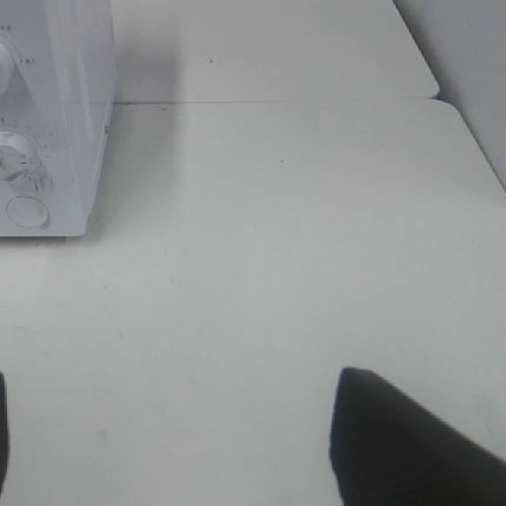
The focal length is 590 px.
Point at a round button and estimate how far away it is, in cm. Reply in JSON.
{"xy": [27, 211], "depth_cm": 50.6}
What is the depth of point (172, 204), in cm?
57.9
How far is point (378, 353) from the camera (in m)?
0.454
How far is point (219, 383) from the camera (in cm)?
43.9
